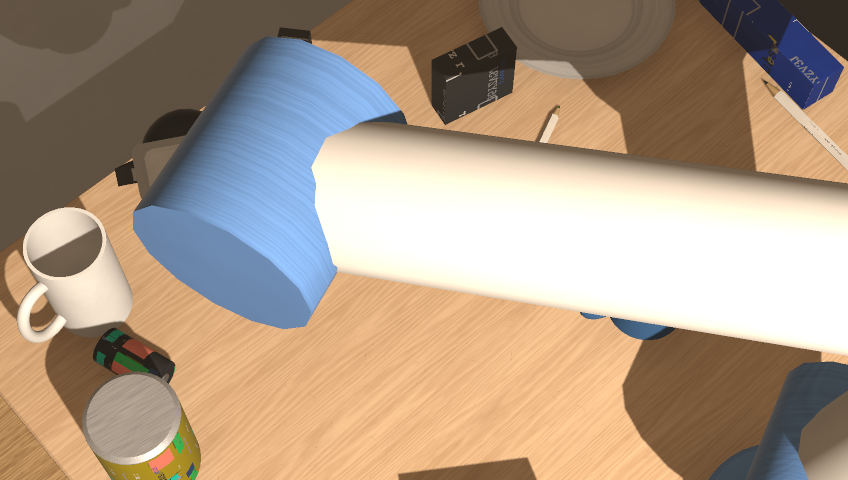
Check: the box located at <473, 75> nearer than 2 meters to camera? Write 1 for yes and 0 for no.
1
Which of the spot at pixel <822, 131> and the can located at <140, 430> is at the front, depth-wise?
It's the can located at <140, 430>.
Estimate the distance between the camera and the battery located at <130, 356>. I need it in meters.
Close to 1.112 meters.
